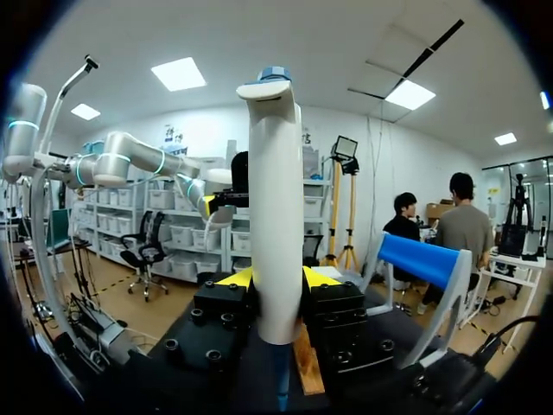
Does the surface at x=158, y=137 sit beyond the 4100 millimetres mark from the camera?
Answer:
no
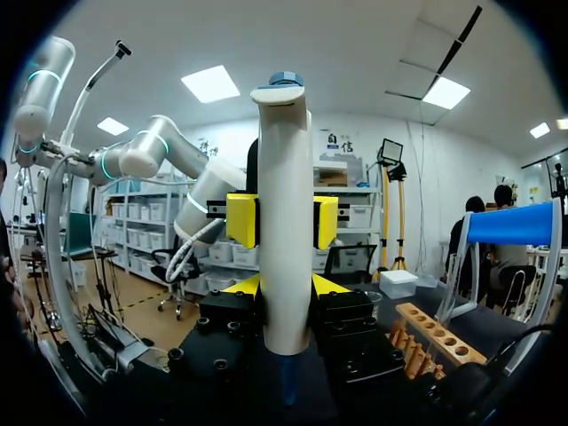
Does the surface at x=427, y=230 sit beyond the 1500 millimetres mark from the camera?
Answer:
yes
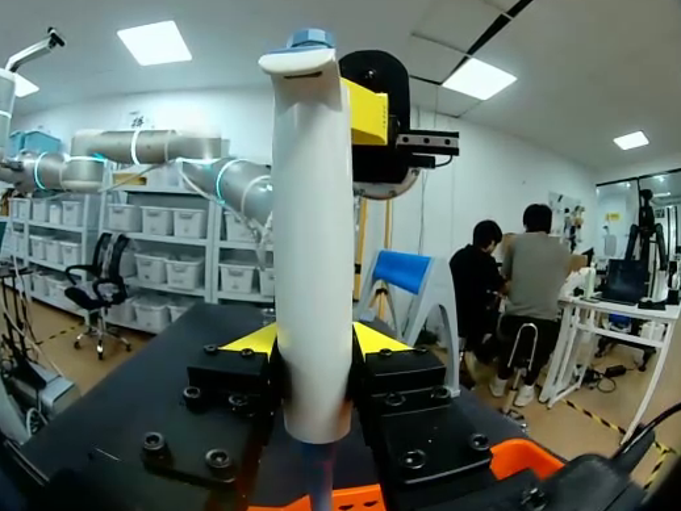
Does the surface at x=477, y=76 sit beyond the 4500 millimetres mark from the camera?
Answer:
no
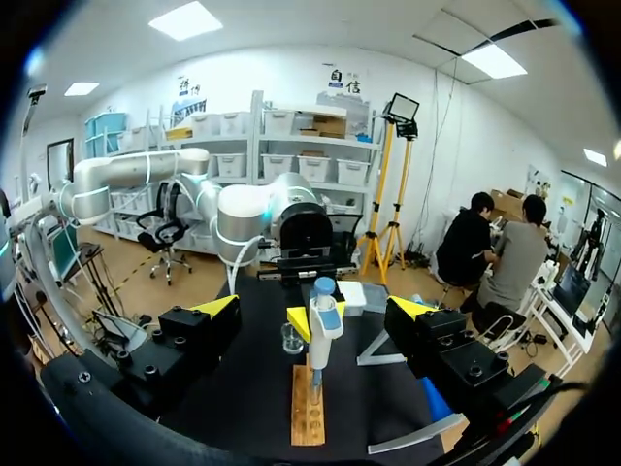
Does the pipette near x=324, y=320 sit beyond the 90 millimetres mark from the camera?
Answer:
yes
